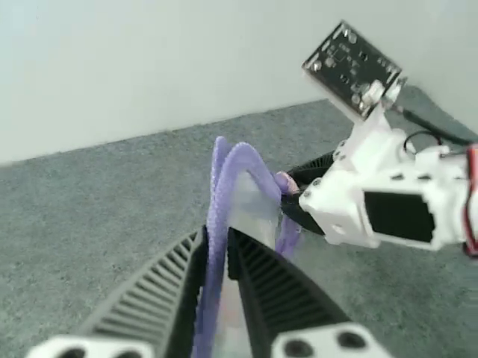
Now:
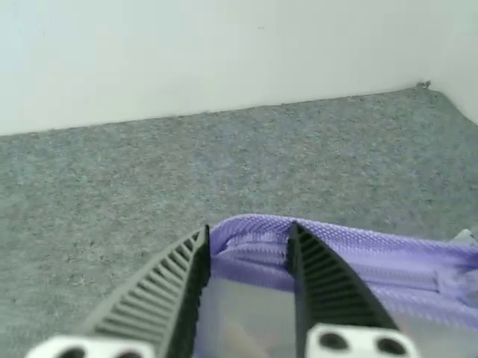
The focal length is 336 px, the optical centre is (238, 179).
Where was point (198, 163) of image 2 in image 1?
[193, 174]
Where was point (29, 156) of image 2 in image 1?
[41, 178]
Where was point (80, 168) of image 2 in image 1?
[87, 186]
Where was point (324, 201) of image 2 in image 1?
hidden
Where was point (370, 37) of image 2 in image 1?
hidden
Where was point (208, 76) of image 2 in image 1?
[197, 92]
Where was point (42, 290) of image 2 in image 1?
[65, 297]
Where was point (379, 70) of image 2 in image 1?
hidden
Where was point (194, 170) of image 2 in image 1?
[190, 180]
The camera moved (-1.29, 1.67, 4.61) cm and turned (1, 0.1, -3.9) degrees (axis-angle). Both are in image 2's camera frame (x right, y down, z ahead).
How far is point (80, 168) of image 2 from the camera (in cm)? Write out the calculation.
In image 1: (87, 186)
Lens distortion: small
With the camera's turn undone = (87, 186) rotated by (-1, -0.1, 3.9) degrees = (86, 182)
Disparity in y = 182 − 168 = 14 px
Pixels from centre = 182 − 179 = 3 px
Depth = (focal length × move down − pixels from centre × move ahead) / disparity = (336 × 1.67 − 3 × 4.61) / 14 = (561.12 − 13.83) / 14 = 547.29 / 14 = 39.1 cm
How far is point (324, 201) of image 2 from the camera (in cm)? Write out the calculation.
In image 1: hidden, so can't triangulate
Estimated depth ≈ 41.1 cm
